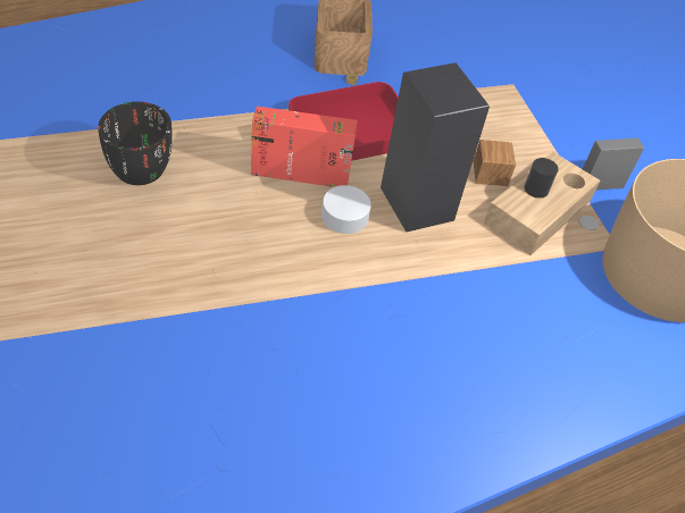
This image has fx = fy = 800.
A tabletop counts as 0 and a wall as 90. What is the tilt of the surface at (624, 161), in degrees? 90°.
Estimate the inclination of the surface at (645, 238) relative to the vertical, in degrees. 1°.
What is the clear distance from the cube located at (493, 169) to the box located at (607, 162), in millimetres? 79 mm.
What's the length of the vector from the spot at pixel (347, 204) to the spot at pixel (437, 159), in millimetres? 113 mm.
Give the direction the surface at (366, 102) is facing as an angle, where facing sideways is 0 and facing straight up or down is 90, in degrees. 88°.
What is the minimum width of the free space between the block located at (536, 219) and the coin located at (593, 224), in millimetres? 6 mm.
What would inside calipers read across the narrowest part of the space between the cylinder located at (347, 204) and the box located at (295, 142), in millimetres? 14 mm.
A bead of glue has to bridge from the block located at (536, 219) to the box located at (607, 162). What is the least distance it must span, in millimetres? 7 mm.
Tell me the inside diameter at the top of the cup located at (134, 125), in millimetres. 69 mm.
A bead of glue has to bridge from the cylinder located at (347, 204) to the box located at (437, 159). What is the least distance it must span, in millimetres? 28 mm.
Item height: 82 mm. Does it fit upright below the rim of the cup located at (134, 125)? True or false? False.
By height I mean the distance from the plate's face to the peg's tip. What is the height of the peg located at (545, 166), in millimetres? 33 mm.
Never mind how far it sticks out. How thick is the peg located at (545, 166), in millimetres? 26 mm.
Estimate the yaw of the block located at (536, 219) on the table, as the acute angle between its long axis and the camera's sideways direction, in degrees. 47°.
